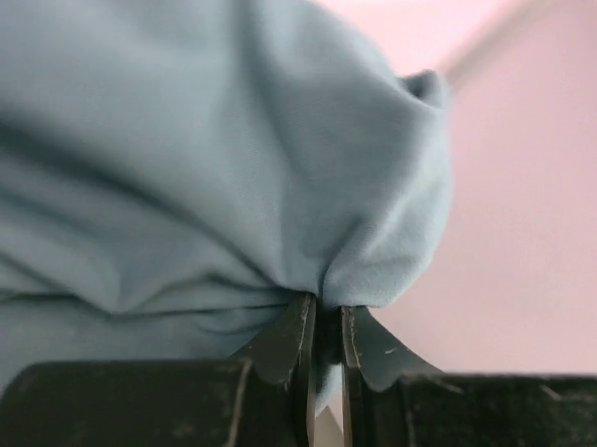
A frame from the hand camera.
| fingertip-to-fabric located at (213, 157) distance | 64 millimetres |
